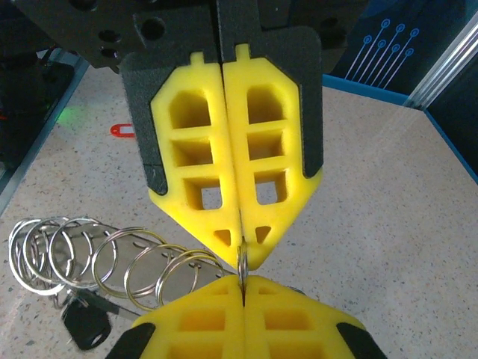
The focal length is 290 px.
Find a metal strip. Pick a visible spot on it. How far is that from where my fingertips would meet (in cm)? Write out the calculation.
Where the fingertips would meet: pixel (244, 291), depth ≈ 9.3 cm
Metal strip: pixel (461, 50), depth ≈ 63.8 cm
Forward = object depth - fingertip depth = 63.8 - 9.3 = 54.5 cm
Right of the fingertips ≈ 48.8 cm
Down from the fingertips ≈ -32.5 cm
Total distance = sqrt(forward^2 + right^2 + down^2) = sqrt(54.5^2 + 48.8^2 + (-32.5)^2) = 80.0 cm
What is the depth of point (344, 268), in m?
0.339
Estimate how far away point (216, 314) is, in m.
0.071
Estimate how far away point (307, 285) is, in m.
0.312
